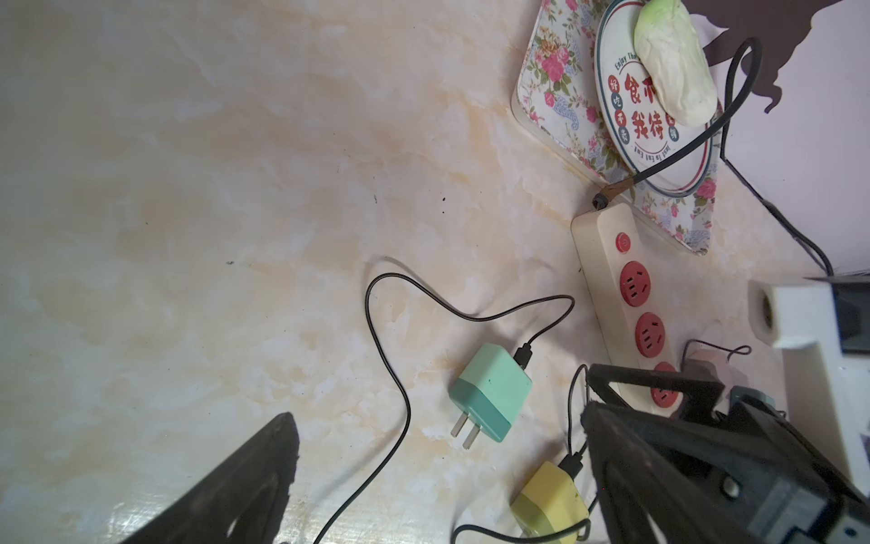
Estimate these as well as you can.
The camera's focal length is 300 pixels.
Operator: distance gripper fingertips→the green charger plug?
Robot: Around 11.1 centimeters
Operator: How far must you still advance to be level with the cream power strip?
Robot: Around 16.6 centimeters
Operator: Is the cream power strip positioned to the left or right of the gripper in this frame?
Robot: Right
